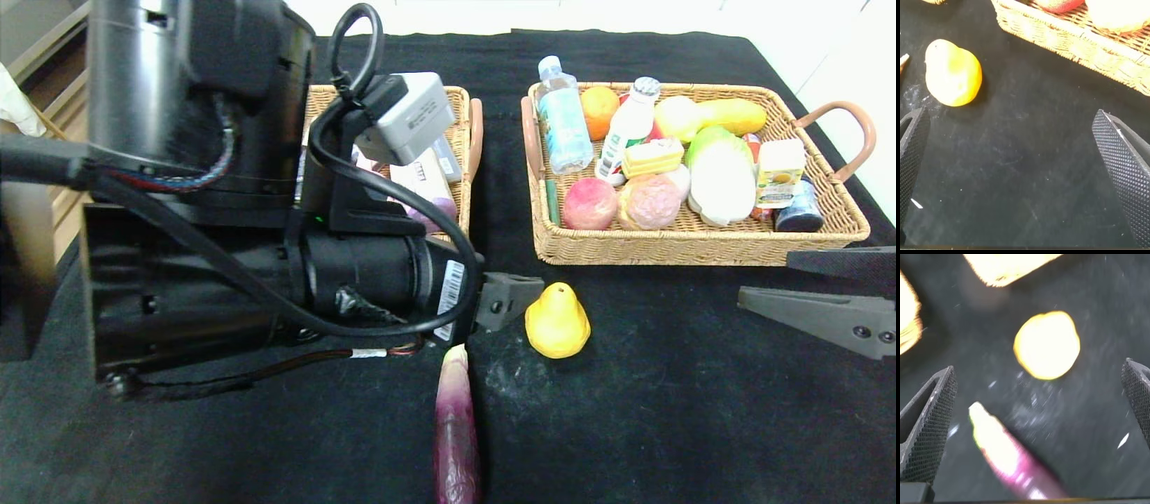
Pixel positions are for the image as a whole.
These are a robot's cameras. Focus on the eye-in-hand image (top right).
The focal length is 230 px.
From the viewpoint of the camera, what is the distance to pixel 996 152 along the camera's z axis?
285mm

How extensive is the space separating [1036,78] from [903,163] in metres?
0.228

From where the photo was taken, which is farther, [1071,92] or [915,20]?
[915,20]

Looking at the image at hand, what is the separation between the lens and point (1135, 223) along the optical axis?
0.094 m

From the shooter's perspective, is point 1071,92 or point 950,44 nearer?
point 950,44

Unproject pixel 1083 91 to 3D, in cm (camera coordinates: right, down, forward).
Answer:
(6.9, -4.0, 28.1)

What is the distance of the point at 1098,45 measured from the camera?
0.732 feet

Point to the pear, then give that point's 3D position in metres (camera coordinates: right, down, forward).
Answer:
(953, 73), at (-0.083, -0.060, 0.252)

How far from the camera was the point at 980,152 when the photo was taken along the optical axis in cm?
28.8

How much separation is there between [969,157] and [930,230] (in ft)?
0.358

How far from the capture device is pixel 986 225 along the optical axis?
272 millimetres

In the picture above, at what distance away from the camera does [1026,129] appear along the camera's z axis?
28.4 centimetres

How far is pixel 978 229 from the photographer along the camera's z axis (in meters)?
0.273

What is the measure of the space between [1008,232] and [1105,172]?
5.18 inches

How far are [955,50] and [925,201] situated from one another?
0.201m

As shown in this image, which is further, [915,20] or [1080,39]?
[915,20]

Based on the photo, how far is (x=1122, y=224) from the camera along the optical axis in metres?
0.251

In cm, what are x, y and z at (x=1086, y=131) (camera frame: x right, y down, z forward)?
(7.0, 0.8, 27.3)
